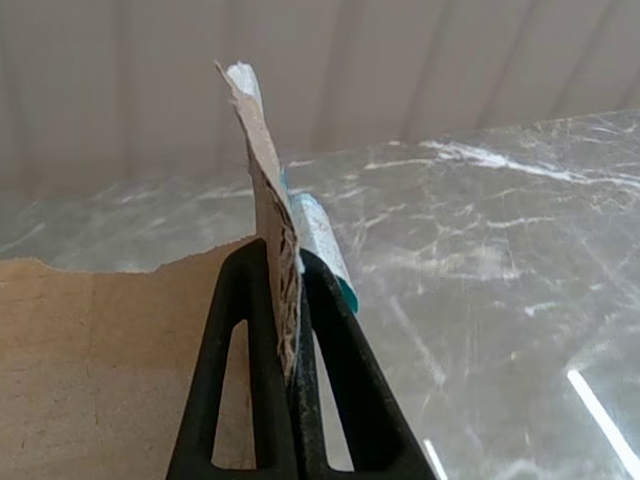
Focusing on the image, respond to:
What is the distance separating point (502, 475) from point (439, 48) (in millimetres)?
306

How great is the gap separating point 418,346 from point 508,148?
0.777 ft

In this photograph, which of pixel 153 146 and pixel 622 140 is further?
pixel 622 140

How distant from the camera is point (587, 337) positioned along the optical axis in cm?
48.3

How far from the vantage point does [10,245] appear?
1.460ft

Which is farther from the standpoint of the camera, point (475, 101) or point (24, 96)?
point (475, 101)

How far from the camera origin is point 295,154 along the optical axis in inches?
21.88

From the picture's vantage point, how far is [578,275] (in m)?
0.523

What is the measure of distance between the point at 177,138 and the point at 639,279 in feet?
1.151

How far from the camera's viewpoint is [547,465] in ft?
1.343

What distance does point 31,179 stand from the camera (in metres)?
0.472

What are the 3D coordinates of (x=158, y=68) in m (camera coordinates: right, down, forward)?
(-0.108, -0.113, 0.447)

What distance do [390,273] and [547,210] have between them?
0.154m

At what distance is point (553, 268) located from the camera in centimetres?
52.3

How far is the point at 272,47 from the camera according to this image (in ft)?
1.548

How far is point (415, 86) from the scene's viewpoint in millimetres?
552

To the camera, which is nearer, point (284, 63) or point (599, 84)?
point (284, 63)

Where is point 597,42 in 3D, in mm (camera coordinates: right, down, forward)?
(216, -156, 594)

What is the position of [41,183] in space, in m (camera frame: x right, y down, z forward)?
(-0.205, -0.042, 0.479)

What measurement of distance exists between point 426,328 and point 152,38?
0.259m

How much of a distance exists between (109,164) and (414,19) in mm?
239
